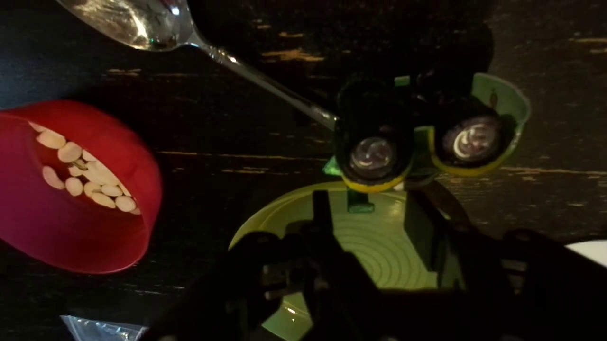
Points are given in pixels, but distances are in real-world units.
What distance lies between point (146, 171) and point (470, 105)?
7.01 inches

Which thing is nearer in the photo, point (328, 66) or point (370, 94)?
point (370, 94)

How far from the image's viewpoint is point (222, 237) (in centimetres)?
26.8

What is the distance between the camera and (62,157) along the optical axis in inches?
9.22

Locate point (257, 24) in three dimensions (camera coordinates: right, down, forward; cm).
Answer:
(-2.5, -7.6, 17.7)

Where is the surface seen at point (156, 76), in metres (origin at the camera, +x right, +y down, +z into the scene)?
(-0.086, -0.056, 0.200)

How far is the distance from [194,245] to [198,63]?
0.488ft

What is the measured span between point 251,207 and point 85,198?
122mm

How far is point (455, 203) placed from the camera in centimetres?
22.5

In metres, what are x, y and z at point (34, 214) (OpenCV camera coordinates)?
(-0.186, 0.028, 0.238)

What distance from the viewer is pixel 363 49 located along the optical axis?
0.177m

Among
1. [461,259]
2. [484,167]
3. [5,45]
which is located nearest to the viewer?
[461,259]

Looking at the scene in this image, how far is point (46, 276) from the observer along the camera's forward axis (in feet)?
1.082

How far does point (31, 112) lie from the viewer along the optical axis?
0.180m

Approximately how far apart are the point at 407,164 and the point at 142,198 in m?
0.149

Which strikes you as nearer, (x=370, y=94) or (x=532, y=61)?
(x=370, y=94)

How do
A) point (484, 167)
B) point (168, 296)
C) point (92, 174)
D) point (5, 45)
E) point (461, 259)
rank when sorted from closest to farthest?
point (461, 259)
point (484, 167)
point (5, 45)
point (92, 174)
point (168, 296)

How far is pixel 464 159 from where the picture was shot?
0.133 meters

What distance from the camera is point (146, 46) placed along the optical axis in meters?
0.175

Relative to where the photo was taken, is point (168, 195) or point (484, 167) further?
point (168, 195)

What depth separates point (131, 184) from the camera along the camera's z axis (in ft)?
0.632

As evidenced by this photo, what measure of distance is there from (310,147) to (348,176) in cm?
7.8

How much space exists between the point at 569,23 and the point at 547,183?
0.307 feet
